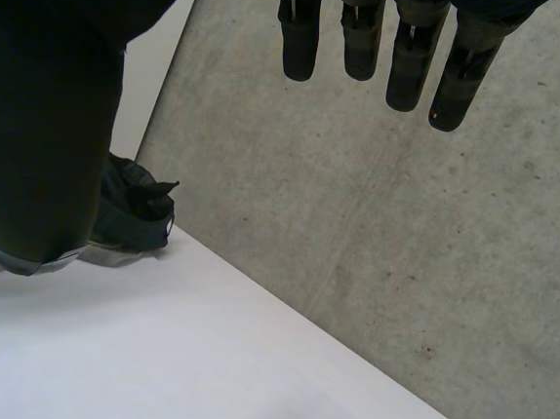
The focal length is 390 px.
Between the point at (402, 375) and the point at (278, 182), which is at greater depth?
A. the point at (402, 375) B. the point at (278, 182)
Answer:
B. the point at (278, 182)
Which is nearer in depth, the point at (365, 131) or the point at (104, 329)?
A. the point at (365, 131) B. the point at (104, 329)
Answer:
B. the point at (104, 329)
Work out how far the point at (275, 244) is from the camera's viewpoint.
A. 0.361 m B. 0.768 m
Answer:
B. 0.768 m
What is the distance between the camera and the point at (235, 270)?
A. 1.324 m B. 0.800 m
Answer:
B. 0.800 m
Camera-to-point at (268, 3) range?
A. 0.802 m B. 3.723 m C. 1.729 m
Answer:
A. 0.802 m
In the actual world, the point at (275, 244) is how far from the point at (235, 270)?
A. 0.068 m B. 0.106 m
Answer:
B. 0.106 m
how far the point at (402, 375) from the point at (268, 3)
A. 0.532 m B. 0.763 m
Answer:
B. 0.763 m
